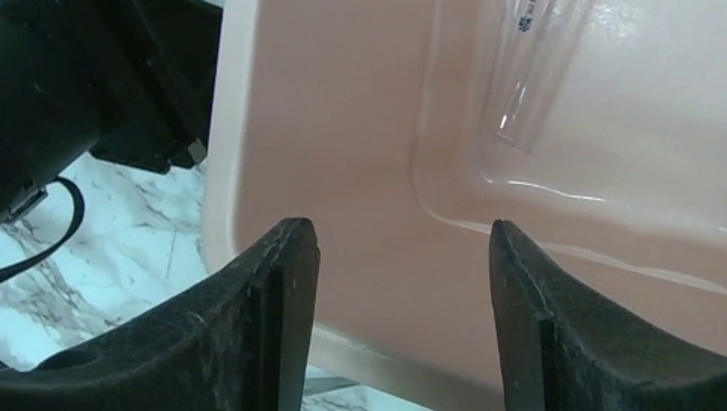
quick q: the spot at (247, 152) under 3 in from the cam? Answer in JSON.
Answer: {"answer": false}
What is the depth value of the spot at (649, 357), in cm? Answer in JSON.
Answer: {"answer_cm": 7.0}
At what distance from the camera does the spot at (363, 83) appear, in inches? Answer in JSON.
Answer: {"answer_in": 8.3}
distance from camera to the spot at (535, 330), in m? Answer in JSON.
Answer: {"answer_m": 0.087}
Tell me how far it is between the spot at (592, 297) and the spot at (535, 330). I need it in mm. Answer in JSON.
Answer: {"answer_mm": 14}
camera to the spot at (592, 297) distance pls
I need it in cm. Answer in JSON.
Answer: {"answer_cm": 9.5}
